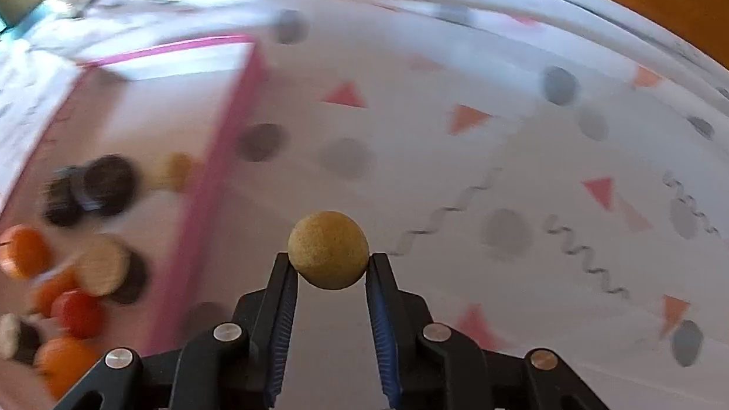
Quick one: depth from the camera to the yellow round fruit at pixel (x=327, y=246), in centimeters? 10.4cm
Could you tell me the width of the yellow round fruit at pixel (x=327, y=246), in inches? 1.0in
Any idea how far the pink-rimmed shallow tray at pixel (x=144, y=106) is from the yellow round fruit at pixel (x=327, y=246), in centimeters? 23.4cm
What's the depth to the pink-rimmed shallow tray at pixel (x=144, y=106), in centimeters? 26.6cm
